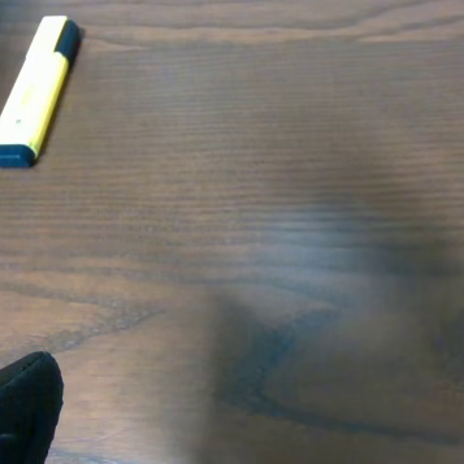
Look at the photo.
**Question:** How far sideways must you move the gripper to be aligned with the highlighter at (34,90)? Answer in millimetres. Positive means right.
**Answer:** -134

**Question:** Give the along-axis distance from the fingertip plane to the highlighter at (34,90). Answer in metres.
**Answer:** 0.186

